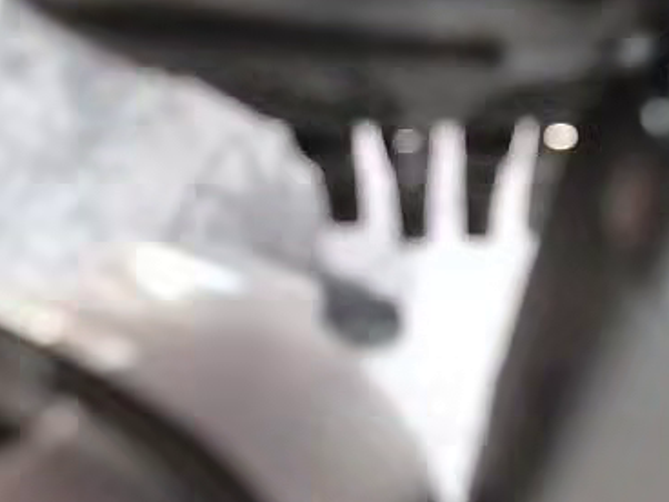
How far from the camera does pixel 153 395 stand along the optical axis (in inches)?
3.64

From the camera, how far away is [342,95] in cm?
7.2

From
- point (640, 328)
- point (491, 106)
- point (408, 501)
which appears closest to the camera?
point (640, 328)

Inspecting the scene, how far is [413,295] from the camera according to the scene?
57.3cm

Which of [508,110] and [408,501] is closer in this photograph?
[508,110]

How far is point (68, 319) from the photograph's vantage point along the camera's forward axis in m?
0.144

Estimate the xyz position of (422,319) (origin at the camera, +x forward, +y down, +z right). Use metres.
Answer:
(0.570, 0.071, 0.092)

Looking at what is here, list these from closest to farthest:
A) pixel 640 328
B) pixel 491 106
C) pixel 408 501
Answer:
pixel 640 328, pixel 491 106, pixel 408 501

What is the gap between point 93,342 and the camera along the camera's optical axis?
0.114 m

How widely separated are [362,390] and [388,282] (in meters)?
0.452

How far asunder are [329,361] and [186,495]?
5.4 centimetres

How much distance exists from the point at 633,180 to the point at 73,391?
0.085 metres

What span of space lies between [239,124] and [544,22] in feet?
1.838

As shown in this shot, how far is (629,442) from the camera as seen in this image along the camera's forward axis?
53 millimetres

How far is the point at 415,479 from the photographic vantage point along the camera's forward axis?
100 mm

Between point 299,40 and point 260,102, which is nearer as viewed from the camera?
point 299,40

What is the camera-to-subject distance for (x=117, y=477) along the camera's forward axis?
0.260 feet

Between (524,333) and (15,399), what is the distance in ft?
0.296

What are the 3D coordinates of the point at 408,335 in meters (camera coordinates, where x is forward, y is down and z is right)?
(0.565, 0.088, 0.076)

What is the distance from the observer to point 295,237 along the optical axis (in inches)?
22.80

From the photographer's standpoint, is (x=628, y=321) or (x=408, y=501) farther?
(x=408, y=501)

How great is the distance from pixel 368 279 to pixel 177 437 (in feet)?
1.603

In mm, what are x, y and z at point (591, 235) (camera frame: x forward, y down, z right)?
(51, -2, 25)
